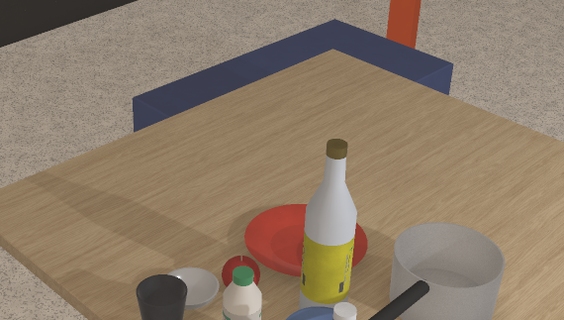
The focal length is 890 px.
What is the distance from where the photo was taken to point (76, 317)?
2.722m

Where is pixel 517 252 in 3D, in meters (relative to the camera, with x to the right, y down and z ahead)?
(0.411, 0.160, 1.572)

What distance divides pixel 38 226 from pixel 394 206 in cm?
65.5

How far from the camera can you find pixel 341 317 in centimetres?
115.0

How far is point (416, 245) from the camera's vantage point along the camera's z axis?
1.479 metres

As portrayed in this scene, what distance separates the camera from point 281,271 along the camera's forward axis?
1462 millimetres

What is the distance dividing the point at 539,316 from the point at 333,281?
0.345 metres

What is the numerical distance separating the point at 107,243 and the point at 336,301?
42.7 centimetres

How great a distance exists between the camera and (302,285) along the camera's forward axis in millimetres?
1380

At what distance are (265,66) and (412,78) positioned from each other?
44.4 cm

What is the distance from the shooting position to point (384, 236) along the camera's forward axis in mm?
1592

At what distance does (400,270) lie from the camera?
4.515ft

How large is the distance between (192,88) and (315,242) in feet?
4.348

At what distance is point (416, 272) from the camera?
150.1cm

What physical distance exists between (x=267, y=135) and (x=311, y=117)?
0.423 feet

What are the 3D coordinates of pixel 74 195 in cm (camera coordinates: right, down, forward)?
(-39.0, 6.7, 165.3)

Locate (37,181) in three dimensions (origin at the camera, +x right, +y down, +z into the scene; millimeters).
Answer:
(-471, 42, 1687)

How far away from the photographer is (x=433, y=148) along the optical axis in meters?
1.869
